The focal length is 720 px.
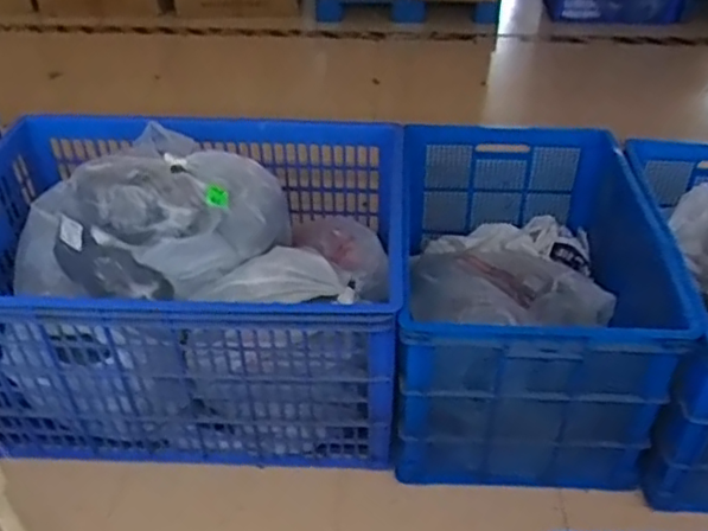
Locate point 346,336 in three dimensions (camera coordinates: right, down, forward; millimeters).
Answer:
(-13, 136, 1384)

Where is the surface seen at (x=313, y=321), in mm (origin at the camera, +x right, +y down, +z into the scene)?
(-76, 106, 1354)

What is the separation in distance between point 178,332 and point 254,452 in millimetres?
398

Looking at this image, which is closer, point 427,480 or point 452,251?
point 427,480

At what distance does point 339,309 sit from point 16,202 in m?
0.984

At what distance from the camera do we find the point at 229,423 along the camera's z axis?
158.8 centimetres

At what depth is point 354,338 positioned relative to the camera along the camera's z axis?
1.391 m

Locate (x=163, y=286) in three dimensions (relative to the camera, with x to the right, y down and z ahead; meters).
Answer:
(-0.428, 0.047, 1.626)

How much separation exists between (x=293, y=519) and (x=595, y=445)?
71.9 centimetres

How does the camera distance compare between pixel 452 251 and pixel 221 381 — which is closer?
pixel 221 381

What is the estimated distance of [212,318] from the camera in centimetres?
136.6

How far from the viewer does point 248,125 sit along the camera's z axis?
1.892 meters

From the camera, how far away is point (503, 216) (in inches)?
81.12

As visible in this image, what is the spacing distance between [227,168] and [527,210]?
89.8 centimetres

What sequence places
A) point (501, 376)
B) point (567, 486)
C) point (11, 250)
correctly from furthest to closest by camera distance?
point (11, 250) → point (567, 486) → point (501, 376)

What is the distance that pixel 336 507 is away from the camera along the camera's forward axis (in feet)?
5.522

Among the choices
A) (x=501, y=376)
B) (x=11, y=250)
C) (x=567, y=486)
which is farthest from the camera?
(x=11, y=250)

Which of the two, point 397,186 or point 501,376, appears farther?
point 397,186

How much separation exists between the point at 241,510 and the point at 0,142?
3.535 ft

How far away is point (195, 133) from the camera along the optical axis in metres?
1.849

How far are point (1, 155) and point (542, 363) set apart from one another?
53.80 inches

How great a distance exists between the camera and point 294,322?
136.9cm

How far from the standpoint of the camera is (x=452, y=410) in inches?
60.46
